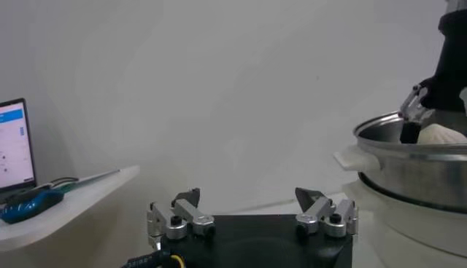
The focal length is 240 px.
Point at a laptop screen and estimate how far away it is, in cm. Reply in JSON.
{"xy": [11, 143], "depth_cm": 61.2}
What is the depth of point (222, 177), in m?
0.689
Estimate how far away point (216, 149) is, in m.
0.677
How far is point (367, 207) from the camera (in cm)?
33.1
